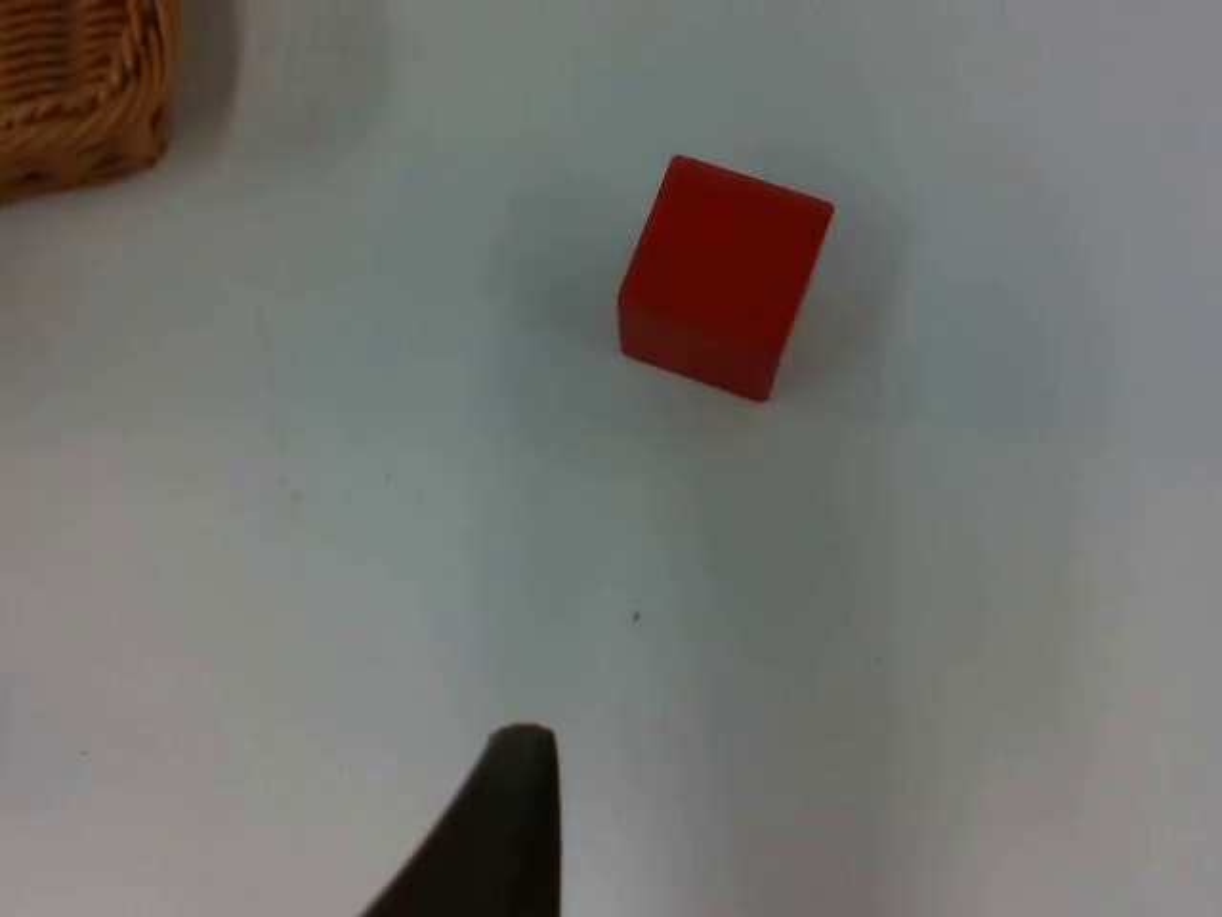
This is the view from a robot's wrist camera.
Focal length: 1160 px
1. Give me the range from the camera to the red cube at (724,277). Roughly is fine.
Approximately 13 in.
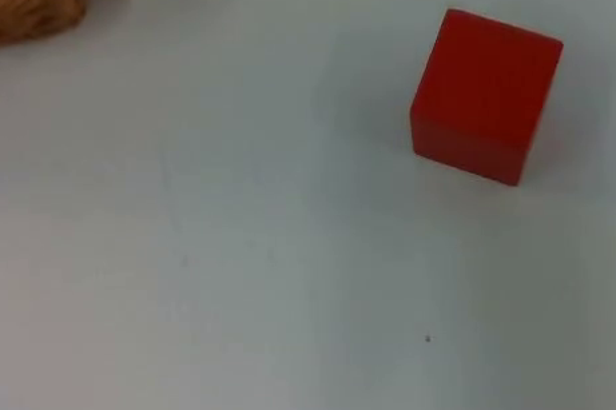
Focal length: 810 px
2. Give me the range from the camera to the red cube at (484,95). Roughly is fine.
Approximately 13 in.
